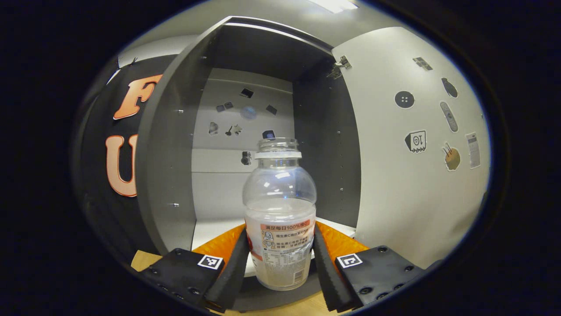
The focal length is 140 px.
### What is the depth value of point 252,204?
1. 10.2 centimetres
2. 21.0 centimetres
1

### What is the depth value of point 276,184?
1. 10.2 centimetres
2. 7.2 centimetres
1

### closer to camera: point 304,235 or point 322,173?
1. point 322,173
2. point 304,235
2

### Tell me if point 253,144 is beyond 24 centimetres from the camera.
1. No
2. Yes
2

### Range to point 267,189?
1. 7.0 centimetres
2. 10.2 centimetres
2

### Give the 3D distance separating point 253,144 and point 322,173.
1. 111.0 centimetres
2. 51.4 centimetres
3. 23.8 centimetres
4. 11.0 centimetres
3

